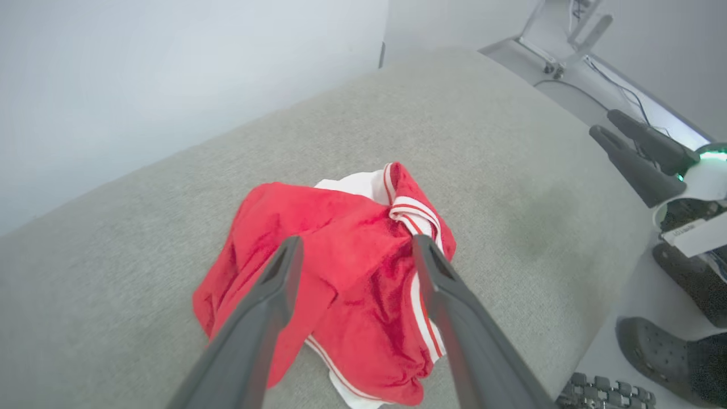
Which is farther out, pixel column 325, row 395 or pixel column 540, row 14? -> Pixel column 540, row 14
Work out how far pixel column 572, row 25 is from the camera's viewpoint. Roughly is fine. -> About 1191 mm
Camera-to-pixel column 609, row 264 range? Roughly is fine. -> About 356 mm
